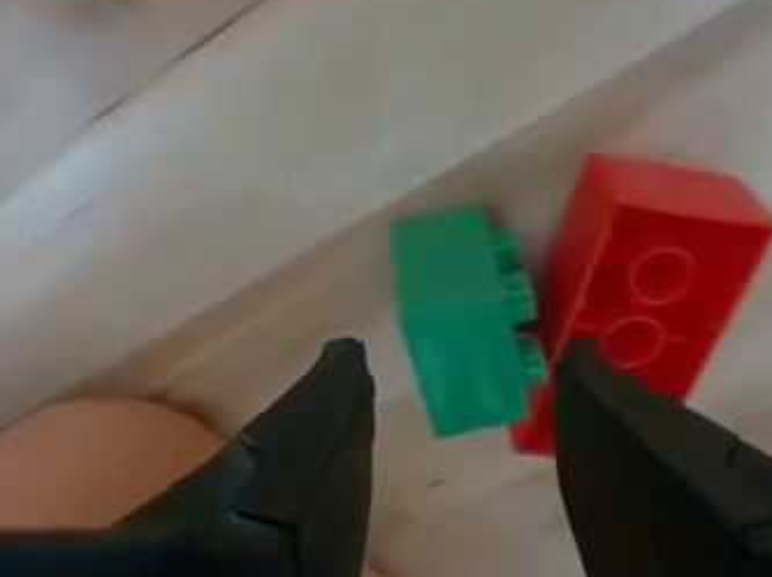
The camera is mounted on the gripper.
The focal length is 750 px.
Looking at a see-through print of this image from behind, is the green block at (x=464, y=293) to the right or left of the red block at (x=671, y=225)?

Right

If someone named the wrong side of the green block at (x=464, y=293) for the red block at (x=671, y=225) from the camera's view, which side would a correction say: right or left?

Right

